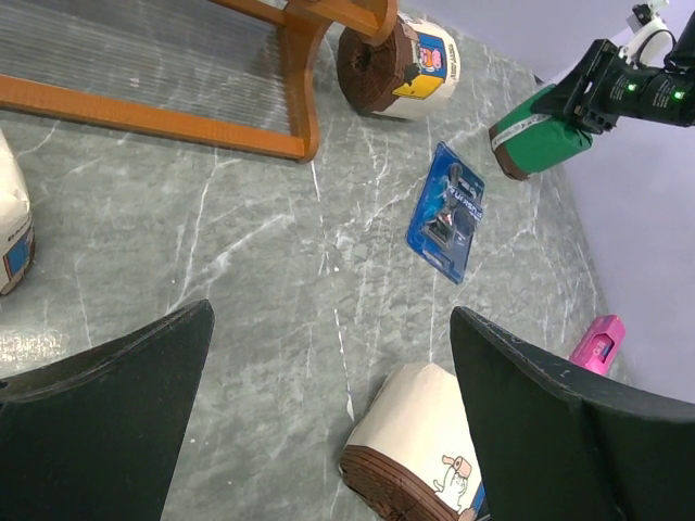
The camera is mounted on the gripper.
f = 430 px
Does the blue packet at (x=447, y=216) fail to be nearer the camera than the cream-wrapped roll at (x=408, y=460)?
yes
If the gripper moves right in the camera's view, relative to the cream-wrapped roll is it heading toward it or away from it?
toward it
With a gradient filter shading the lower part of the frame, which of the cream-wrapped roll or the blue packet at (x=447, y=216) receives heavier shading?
the cream-wrapped roll
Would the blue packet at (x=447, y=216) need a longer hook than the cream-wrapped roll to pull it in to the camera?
yes
